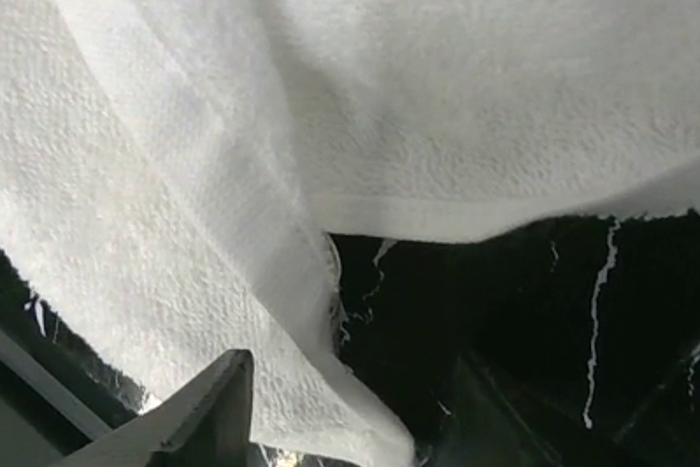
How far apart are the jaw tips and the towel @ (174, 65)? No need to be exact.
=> 71 mm
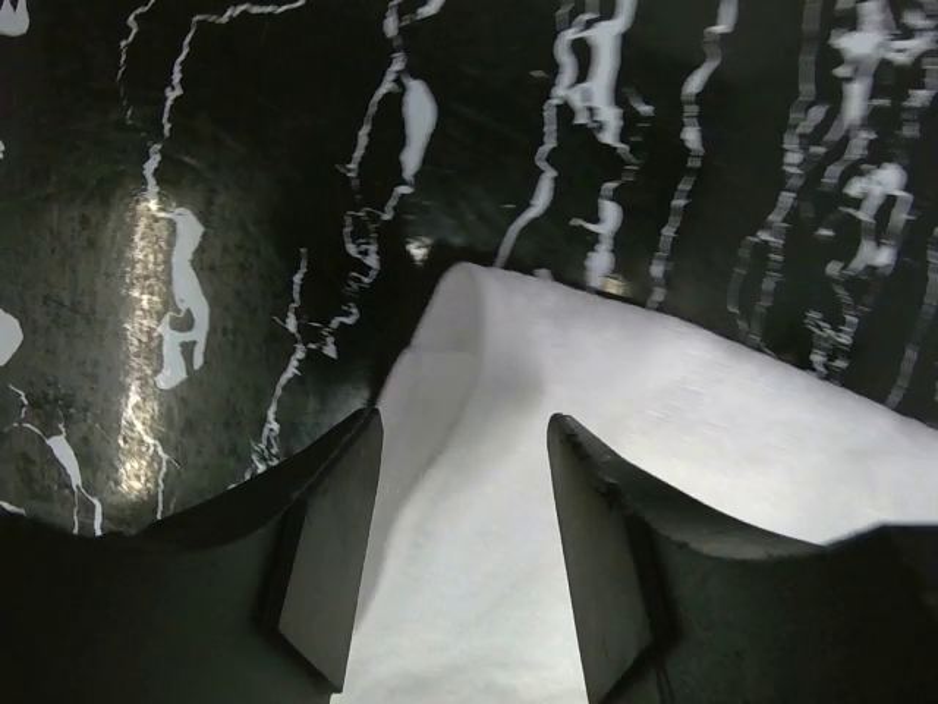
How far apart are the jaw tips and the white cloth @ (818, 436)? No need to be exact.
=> 172 mm
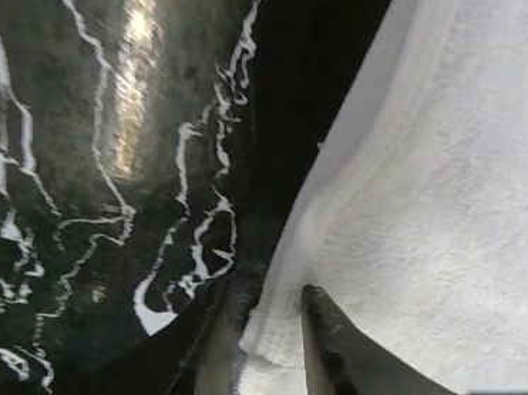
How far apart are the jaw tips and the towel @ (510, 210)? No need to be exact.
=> 67 mm
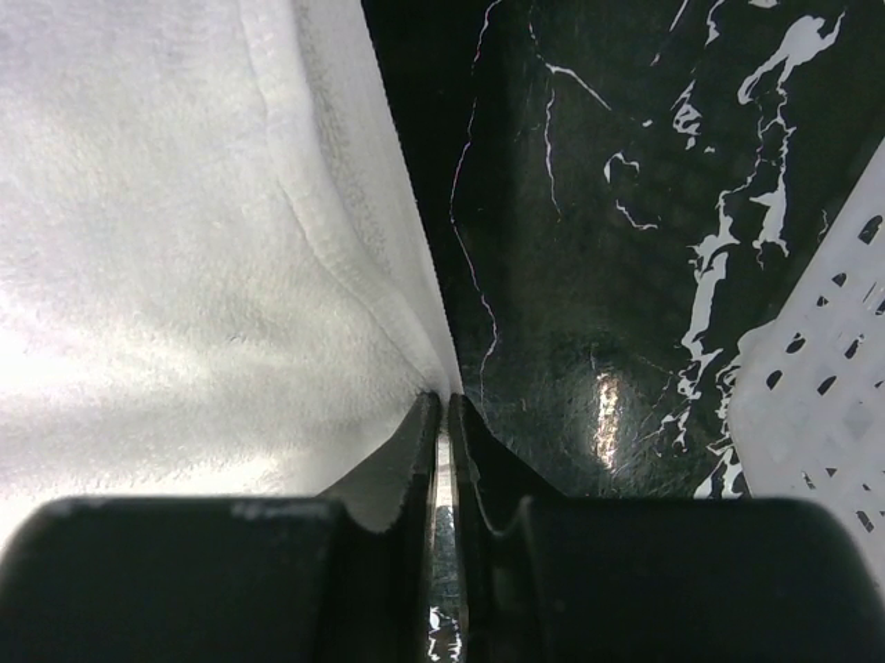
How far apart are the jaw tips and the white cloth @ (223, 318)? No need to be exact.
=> 61 mm
